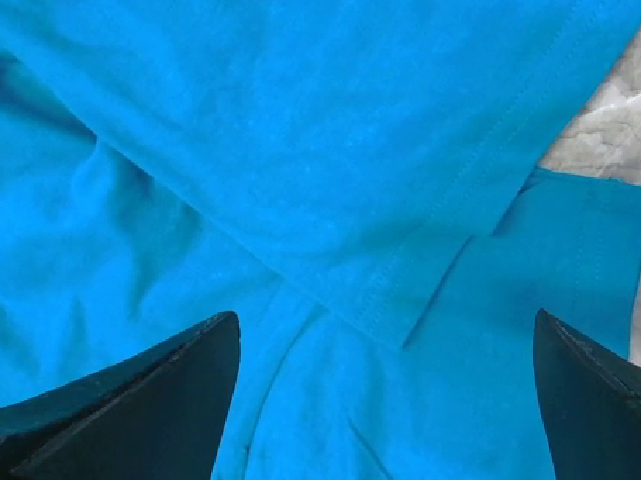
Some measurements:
Compute the lateral displacement of the blue cloth at pixel (286, 127) from the center of the fingertips. In cm, please. Number only. Positive means left.
=> 3.9
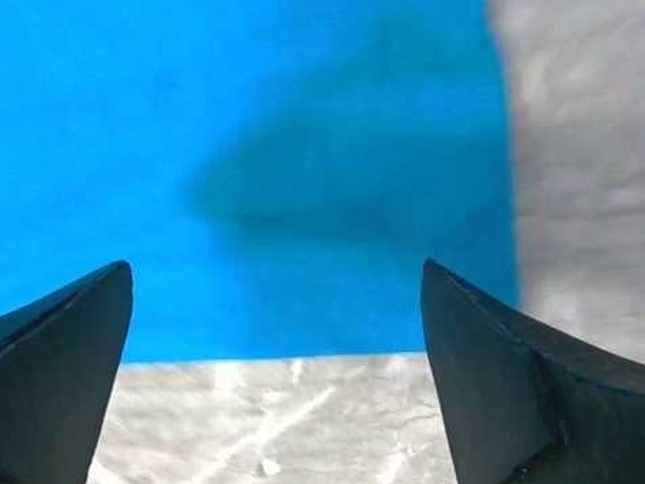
Compute the lateral displacement of the blue cloth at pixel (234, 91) from the center of the fingertips. In cm, please. Number only. Count left as positive.
=> 1.3
